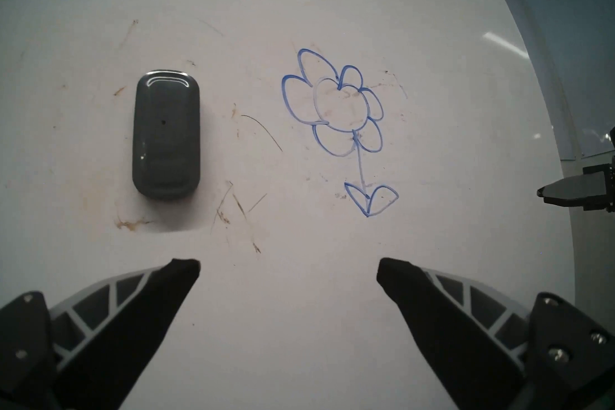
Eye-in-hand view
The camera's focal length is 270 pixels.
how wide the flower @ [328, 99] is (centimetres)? 15.6 centimeters
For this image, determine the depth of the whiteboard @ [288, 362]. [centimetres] 27.4 centimeters
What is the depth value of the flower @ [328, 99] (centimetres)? 34.4 centimeters
